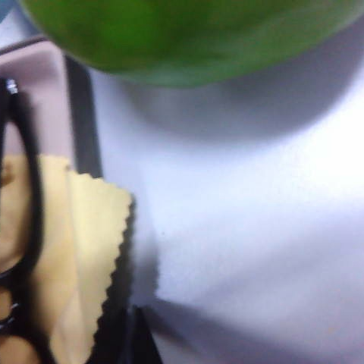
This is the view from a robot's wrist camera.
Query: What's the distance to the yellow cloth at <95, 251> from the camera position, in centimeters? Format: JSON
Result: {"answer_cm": 9.5}
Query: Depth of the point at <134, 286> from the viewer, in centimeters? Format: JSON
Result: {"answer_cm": 10.6}
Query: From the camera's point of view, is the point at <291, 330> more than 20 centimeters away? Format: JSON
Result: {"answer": false}
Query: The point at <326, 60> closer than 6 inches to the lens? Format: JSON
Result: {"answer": true}
